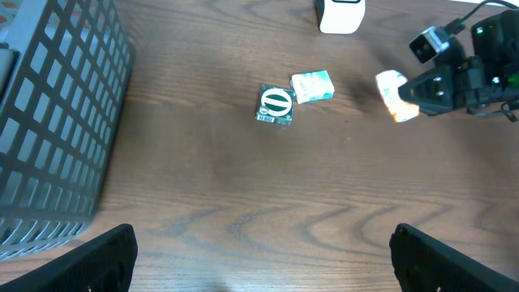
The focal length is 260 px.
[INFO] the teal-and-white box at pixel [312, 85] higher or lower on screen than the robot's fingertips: higher
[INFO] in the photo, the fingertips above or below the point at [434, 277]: above
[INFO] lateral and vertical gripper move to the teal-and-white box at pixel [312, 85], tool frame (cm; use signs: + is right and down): (+9.5, +4.2)
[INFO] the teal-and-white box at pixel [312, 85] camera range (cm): 49.3
